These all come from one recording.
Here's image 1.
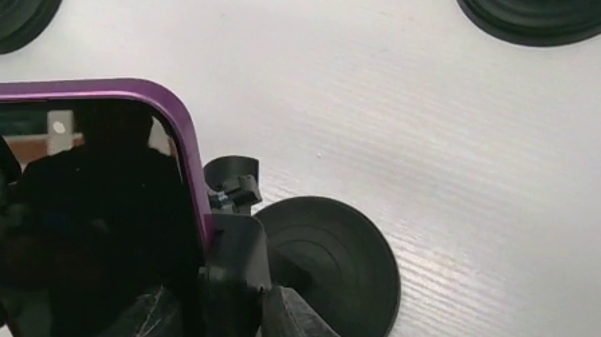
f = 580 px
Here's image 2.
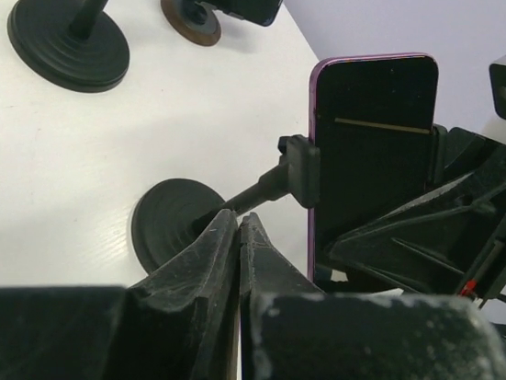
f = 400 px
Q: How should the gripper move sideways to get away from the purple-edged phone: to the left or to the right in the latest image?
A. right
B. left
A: B.
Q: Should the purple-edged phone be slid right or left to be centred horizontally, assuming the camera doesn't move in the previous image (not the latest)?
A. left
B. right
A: B.
